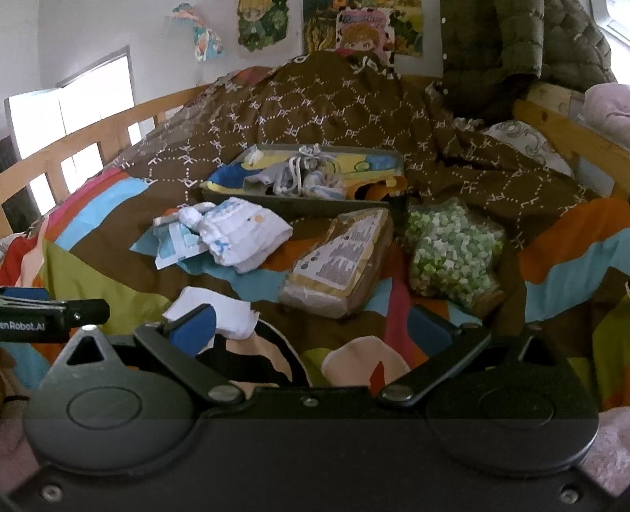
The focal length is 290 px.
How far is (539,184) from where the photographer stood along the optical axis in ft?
1.216

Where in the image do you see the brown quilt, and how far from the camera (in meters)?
[354, 118], 0.739 meters

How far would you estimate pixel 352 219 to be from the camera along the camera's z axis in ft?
1.339

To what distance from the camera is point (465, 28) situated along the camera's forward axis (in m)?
0.671

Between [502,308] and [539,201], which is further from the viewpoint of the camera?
[539,201]

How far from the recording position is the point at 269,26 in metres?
1.089

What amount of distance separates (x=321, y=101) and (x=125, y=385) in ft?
2.725

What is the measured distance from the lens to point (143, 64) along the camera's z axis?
1.265 meters

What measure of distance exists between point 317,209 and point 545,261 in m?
0.354

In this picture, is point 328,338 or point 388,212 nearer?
point 328,338

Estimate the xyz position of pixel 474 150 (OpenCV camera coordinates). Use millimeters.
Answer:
(355, -207, 571)

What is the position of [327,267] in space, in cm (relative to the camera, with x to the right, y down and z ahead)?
(1.2, 2.6, 31.2)

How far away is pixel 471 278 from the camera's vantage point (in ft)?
1.023

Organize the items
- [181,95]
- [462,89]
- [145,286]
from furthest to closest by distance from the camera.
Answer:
1. [181,95]
2. [462,89]
3. [145,286]

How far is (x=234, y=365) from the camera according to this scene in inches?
10.27

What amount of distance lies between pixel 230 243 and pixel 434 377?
351 mm

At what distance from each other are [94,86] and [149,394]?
2.299 m

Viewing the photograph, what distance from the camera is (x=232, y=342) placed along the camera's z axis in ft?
0.920
